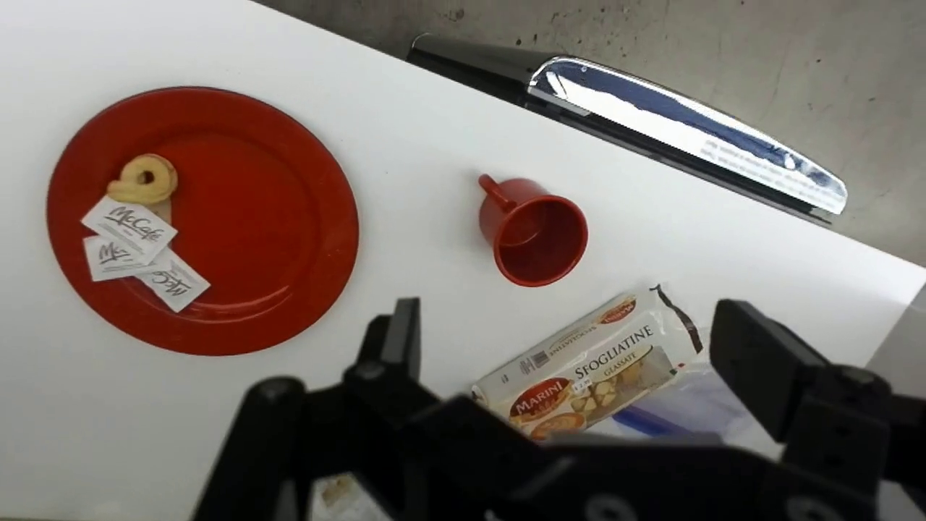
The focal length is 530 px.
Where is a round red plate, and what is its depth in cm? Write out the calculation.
Position in the image: (249, 214)
Edge pixels: (196, 354), (209, 88)
Size in pixels = sqrt((209 - 196)^2 + (354 - 88)^2) = 266 px
Actual size: about 25.6 cm
Depth = focal length * actual size / size in pixels = 530 * 25.6 / 266 = 51.0 cm
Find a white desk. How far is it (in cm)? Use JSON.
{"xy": [412, 145], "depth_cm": 50.5}
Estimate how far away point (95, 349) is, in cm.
51.9
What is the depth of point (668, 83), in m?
1.474
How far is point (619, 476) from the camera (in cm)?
8.8
